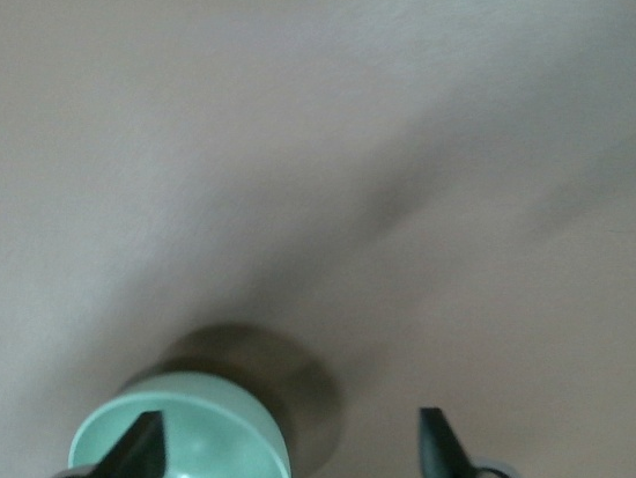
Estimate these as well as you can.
Of the pair the spot at x=32, y=392 and the spot at x=194, y=117, the one farther out is the spot at x=32, y=392.
The spot at x=207, y=239 and the spot at x=487, y=446 sit about 22 cm from each other.
The spot at x=219, y=189 lies at roughly 25 cm from the camera.
Of the spot at x=430, y=351 and the spot at x=538, y=85, the more distant from the viewpoint is the spot at x=430, y=351.
